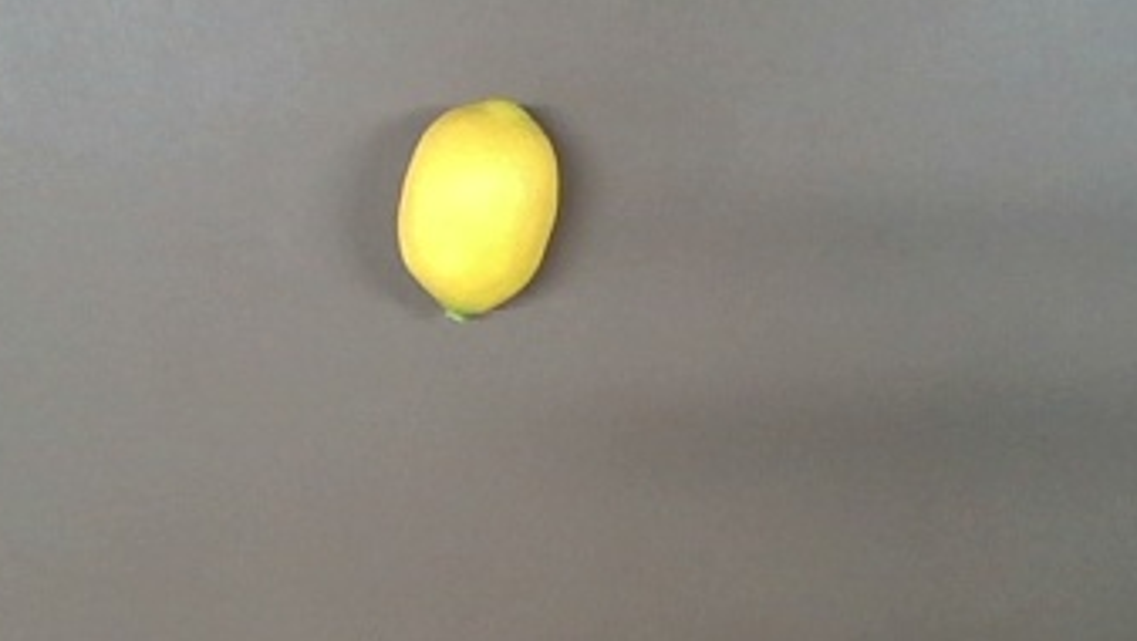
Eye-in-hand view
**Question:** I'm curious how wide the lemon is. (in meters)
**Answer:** 0.060

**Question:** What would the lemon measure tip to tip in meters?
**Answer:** 0.086

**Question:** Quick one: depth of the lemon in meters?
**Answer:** 0.506

